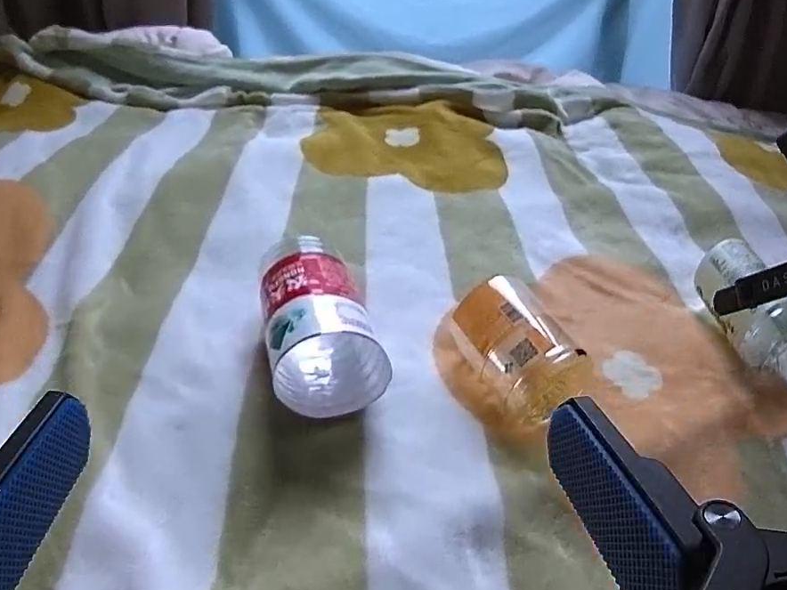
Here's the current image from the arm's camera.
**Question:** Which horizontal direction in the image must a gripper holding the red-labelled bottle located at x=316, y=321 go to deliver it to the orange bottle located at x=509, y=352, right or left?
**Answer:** right

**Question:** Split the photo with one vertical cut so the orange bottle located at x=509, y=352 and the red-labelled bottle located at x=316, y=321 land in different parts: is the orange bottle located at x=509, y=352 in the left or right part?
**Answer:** right

